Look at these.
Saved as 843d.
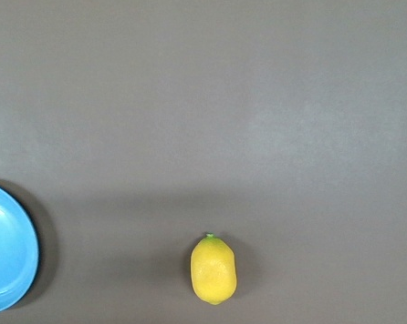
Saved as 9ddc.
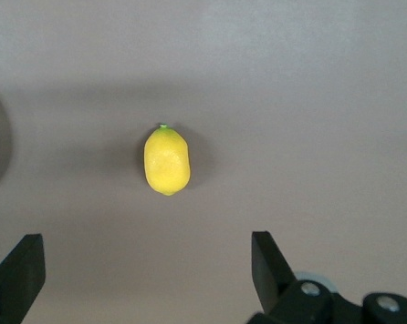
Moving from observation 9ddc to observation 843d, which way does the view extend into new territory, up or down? Up
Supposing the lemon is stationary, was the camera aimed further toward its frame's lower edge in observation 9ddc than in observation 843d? Yes
